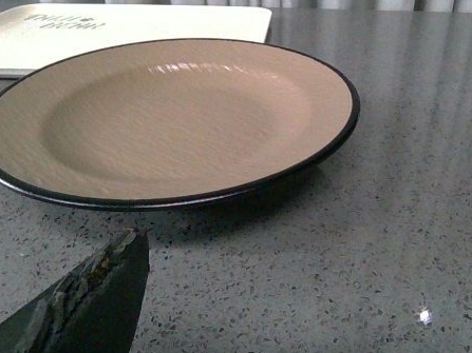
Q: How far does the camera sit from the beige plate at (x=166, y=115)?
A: 11.8 inches
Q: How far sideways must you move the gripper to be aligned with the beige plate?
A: 3.4 inches left
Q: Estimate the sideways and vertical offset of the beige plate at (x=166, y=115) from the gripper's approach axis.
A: 3.4 inches left, 2.5 inches down
